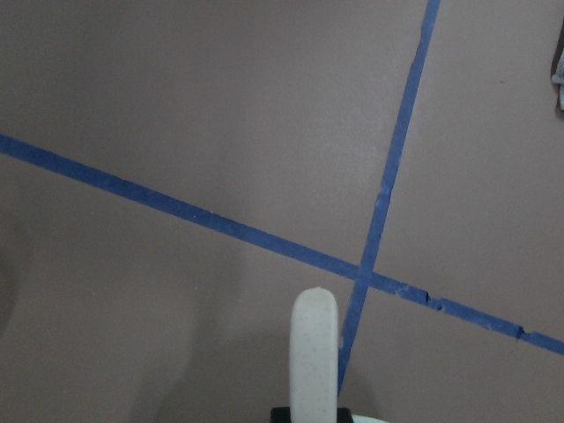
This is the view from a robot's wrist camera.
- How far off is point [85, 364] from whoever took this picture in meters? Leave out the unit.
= 0.214
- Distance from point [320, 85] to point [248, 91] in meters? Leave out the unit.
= 0.050
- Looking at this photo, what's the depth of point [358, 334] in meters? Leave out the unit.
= 0.256
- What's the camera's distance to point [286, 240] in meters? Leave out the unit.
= 0.253
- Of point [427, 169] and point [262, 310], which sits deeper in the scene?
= point [427, 169]
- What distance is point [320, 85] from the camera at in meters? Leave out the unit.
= 0.277
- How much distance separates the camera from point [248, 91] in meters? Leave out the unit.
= 0.263
